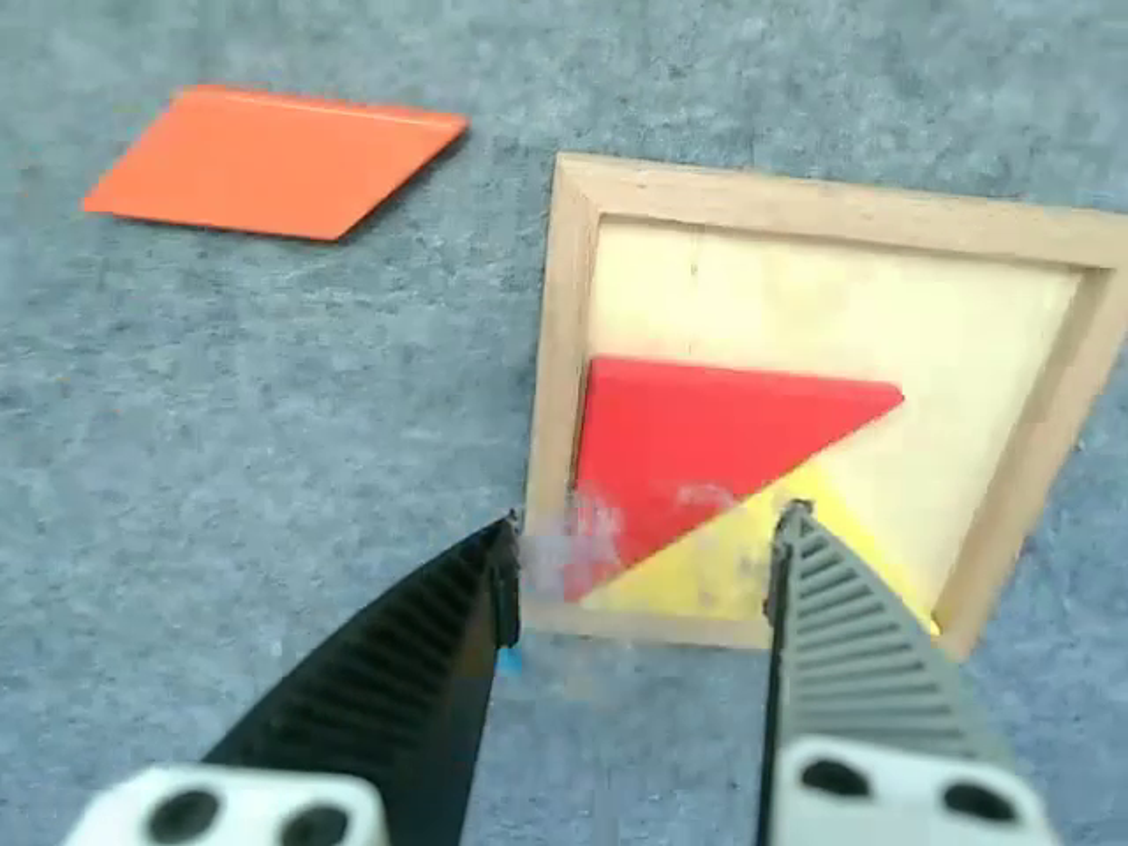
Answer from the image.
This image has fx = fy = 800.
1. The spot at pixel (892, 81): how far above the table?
0.00 m.
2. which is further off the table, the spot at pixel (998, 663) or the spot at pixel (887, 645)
The spot at pixel (887, 645).
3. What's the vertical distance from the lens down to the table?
0.16 m.
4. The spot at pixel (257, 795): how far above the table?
0.11 m.
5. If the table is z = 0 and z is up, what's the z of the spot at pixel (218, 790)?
0.11 m.
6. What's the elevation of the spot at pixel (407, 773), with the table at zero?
0.11 m.
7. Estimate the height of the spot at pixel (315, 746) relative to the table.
0.11 m.
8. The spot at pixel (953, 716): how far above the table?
0.10 m.
